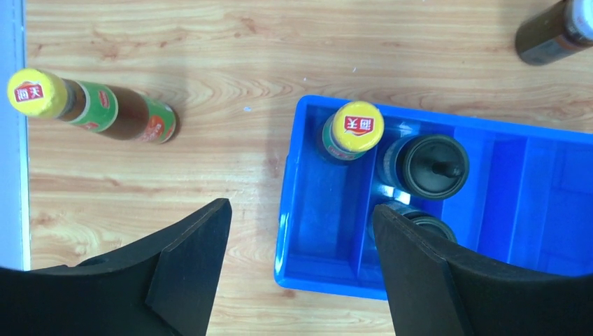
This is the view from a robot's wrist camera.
Measured left/right from the fingertips, the blue bin at <491, 218> sits 235 mm right.
To line up with the slim sauce bottle at <110, 110>, the gripper must shift left.
Measured along the approach axis, the fingertips are short of the blue bin at <491, 218> by 117 mm.
